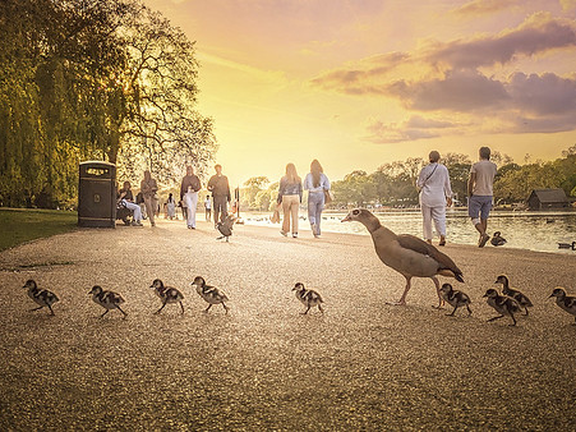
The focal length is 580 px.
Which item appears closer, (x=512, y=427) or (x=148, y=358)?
(x=512, y=427)

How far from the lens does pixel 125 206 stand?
1127 inches

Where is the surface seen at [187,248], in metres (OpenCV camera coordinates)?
(-2.86, 0.92, 16.49)

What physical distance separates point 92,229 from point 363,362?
20706mm

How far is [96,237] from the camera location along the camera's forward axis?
65.1ft

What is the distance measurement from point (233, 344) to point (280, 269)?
20.6 ft

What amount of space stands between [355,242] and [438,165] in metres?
5.87

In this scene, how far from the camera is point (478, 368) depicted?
4.84m

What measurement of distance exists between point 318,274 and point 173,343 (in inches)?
224

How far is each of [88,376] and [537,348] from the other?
4076 mm

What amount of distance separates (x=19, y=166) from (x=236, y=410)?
21753mm

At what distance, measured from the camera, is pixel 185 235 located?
72.0 ft

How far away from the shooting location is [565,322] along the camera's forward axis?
6766mm

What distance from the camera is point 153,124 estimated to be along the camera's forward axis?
37697mm

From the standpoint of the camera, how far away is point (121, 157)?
124ft

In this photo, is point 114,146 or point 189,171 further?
point 114,146

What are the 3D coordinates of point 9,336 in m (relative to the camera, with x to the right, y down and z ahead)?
(-2.88, 1.25, 6.02)

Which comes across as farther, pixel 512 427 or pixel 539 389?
pixel 539 389

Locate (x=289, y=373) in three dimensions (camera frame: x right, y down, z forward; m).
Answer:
(0.01, 1.28, 4.71)

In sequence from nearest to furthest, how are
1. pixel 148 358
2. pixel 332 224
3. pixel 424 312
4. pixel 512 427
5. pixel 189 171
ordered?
1. pixel 512 427
2. pixel 148 358
3. pixel 424 312
4. pixel 189 171
5. pixel 332 224

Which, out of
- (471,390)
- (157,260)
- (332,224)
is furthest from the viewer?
(332,224)

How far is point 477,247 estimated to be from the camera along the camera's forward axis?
60.0 ft

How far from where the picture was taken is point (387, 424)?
3.65 meters
